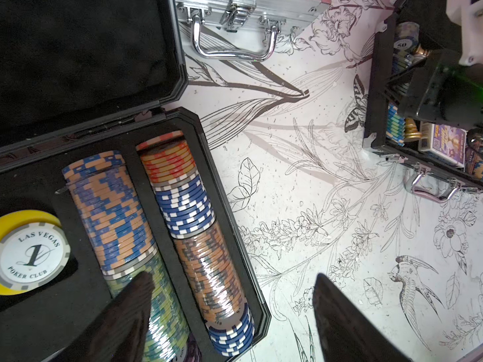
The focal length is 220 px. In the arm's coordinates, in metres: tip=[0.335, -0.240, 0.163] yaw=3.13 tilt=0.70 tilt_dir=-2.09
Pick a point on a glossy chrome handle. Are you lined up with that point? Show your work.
Glossy chrome handle: at (232, 55)
Where the gripper would land, going straight down: (193, 242)
Gap right in the image ≈ 0.052 m
Gap up in the image ≈ 0.184 m
Image right, in the arm's axes = (cos(yaw), sin(yaw)) = (cos(3.13), sin(3.13)) = (-1.000, 0.012)
Image up, in the arm's axes = (-sin(yaw), cos(yaw)) = (-0.012, -1.000)
Move = gap right · image right + gap up · image up = 0.052 · (-1.000, 0.012) + 0.184 · (-0.012, -1.000) = (-0.054, -0.183) m
New position = tip + move = (0.335, -0.240) + (-0.054, -0.183) = (0.281, -0.423) m
Length of the move = √((-0.054)² + (-0.183)²) = 0.191 m
Lined up (within 0.02 m)? 0.191 ≥ 0.02, so no
